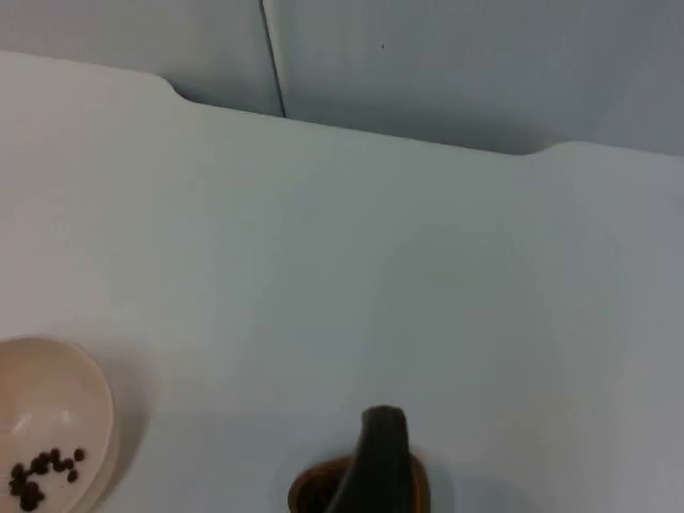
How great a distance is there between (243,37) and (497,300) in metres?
0.335

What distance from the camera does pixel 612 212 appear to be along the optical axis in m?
0.575

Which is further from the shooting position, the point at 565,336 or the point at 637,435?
the point at 565,336

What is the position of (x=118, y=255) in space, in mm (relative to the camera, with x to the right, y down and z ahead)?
(-199, -17, 587)

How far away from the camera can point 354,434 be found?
0.486m

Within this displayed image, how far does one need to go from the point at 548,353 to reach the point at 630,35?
0.248 meters

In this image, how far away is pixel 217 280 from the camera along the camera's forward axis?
22.29 inches

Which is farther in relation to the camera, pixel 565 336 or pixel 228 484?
pixel 565 336

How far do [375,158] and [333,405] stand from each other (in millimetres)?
251

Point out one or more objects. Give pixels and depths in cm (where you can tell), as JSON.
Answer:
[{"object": "cup", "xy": [412, 486]}, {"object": "bowl", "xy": [51, 422], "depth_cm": 50.5}]

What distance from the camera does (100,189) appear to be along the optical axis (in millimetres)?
629

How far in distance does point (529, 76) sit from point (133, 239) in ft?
1.235

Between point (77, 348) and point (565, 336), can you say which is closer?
point (77, 348)

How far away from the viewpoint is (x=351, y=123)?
67.1 centimetres

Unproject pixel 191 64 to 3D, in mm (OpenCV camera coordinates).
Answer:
(-150, -213, 662)

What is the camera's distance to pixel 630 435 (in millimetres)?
473

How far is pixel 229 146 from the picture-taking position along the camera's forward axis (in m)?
0.647

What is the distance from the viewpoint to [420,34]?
54.9 cm
